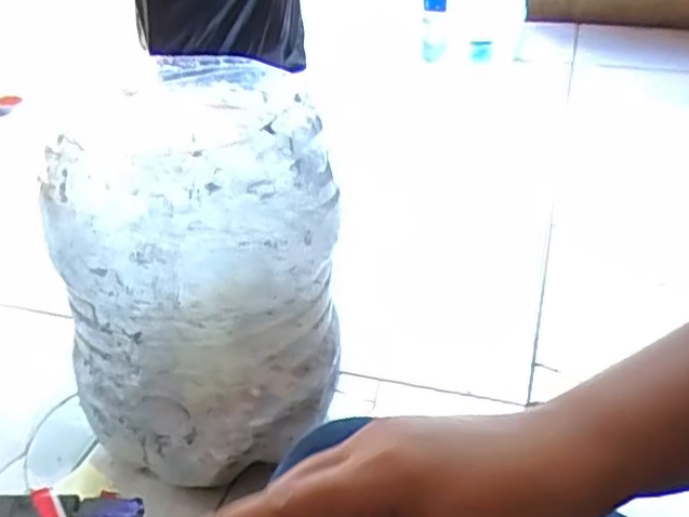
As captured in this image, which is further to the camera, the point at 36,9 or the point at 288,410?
the point at 36,9

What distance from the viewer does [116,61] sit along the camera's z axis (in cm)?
158.9

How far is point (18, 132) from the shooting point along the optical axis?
1.656 m

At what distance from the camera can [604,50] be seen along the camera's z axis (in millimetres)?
1935

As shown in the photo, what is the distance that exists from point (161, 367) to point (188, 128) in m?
0.254

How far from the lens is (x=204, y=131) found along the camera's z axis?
0.702m

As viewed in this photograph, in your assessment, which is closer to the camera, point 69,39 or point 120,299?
point 120,299

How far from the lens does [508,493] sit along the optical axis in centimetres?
24.8

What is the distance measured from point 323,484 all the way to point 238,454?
0.379m

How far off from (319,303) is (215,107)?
216mm

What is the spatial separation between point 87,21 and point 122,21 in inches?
3.58

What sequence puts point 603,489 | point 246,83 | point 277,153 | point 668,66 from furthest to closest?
1. point 668,66
2. point 246,83
3. point 277,153
4. point 603,489

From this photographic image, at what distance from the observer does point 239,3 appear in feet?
4.725

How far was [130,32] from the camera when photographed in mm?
1541

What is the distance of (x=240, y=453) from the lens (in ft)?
1.966

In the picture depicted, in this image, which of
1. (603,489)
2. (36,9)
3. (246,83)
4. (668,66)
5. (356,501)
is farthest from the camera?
(668,66)

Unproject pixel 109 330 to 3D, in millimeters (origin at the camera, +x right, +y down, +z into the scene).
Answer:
(-181, 55, 557)

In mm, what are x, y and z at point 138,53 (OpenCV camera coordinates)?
(-445, -443, 1561)

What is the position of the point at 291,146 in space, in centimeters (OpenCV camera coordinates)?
(-3.8, -8.0, 51.7)

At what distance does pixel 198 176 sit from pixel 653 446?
0.325 metres

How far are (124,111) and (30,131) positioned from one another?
112.1cm

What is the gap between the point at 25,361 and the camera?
84.8cm

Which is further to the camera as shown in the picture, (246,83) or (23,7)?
(23,7)
